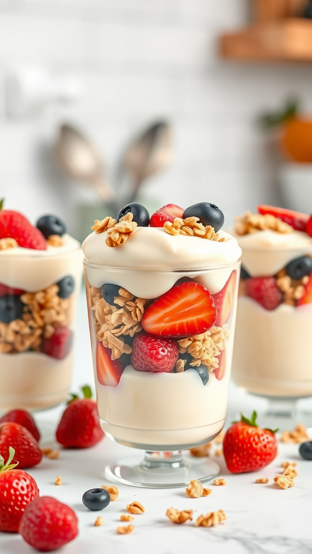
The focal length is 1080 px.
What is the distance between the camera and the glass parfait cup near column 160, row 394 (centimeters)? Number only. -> 48.8
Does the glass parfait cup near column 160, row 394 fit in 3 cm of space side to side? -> No
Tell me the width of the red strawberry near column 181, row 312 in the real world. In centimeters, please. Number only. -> 2.3
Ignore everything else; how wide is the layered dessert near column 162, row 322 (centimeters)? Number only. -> 6.4
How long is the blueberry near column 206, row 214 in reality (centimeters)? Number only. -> 1.8
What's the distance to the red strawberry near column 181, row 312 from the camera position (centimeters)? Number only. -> 47.6
